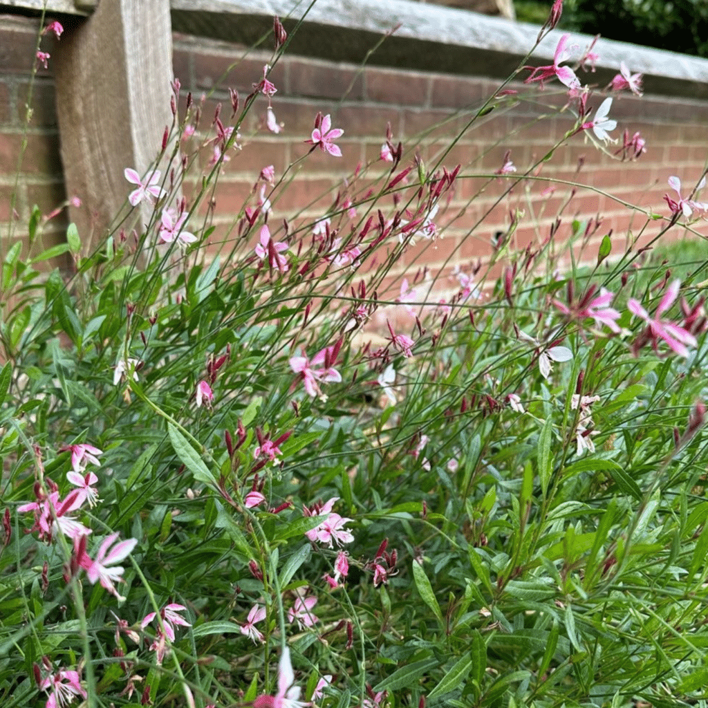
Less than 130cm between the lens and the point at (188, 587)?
yes

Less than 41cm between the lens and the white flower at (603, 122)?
no

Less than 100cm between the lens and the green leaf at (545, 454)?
yes

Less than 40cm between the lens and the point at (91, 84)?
no

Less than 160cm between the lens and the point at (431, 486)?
yes

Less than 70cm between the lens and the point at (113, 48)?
no

